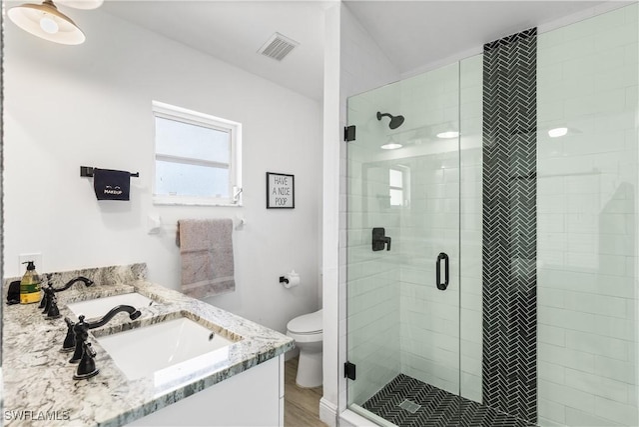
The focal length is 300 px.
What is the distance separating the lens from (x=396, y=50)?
88.2 inches

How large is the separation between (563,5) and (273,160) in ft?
7.01

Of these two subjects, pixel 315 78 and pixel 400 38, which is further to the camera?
pixel 315 78

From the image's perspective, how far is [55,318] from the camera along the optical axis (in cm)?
109

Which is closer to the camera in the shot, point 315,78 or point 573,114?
point 573,114

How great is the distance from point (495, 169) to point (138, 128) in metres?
2.25

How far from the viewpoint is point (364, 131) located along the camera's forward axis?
194 centimetres

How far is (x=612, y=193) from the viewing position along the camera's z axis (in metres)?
1.54

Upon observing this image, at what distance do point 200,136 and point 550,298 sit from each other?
2.52 m

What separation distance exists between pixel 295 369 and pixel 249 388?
173 cm

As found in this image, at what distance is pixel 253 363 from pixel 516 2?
2.29 metres

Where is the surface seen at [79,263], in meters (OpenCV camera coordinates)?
(-1.27, 0.26, 1.59)

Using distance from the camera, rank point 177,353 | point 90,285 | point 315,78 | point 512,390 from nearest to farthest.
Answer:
point 177,353, point 90,285, point 512,390, point 315,78

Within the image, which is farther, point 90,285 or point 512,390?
point 512,390

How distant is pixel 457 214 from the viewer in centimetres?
205

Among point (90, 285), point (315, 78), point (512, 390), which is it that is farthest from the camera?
point (315, 78)

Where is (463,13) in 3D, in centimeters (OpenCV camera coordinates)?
(88, -121, 183)

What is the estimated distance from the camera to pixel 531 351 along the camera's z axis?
1.83 m

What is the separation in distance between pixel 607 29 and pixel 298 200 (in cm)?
227

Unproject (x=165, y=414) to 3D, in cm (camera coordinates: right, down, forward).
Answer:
(-35, 46, 68)

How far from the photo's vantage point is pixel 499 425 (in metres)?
1.74

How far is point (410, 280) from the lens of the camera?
222cm

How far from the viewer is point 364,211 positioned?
1971mm
